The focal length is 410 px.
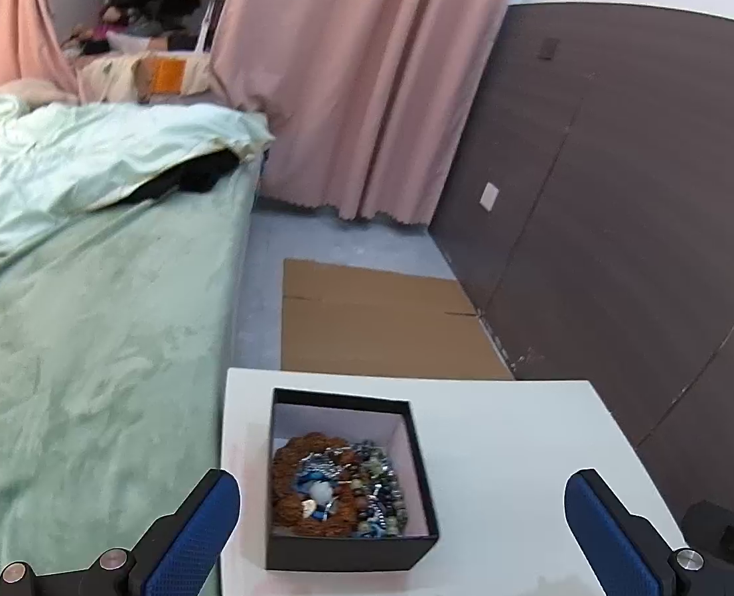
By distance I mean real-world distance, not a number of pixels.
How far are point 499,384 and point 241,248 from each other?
0.427 m

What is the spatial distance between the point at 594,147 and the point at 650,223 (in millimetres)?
297

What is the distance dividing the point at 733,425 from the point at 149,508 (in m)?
0.832

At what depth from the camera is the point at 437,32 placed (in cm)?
129.9

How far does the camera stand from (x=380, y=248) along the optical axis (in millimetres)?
1652

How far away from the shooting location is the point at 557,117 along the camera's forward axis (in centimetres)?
105.8

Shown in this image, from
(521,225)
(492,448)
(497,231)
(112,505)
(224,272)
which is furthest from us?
(497,231)

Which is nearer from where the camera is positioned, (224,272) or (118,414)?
(118,414)

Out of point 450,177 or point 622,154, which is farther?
point 450,177

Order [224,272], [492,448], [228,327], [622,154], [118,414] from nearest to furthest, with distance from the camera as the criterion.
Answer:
[118,414]
[492,448]
[228,327]
[224,272]
[622,154]

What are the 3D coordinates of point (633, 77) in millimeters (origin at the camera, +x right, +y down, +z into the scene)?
(647, -594, 766)

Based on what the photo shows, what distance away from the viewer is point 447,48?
1359 mm

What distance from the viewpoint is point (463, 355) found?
1.182 metres

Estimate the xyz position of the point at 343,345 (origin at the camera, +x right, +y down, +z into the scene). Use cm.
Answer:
(-6.4, 12.6, 109.7)

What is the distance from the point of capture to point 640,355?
2.360ft

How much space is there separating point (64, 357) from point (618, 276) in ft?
3.292

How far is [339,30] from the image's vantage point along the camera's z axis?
4.144 ft

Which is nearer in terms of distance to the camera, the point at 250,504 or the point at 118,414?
the point at 250,504

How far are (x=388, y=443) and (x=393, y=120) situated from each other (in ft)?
4.676

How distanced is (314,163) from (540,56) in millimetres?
947

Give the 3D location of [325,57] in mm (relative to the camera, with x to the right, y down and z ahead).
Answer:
(-167, -896, 1320)

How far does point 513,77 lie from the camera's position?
1297 mm

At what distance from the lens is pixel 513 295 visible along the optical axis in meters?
1.206
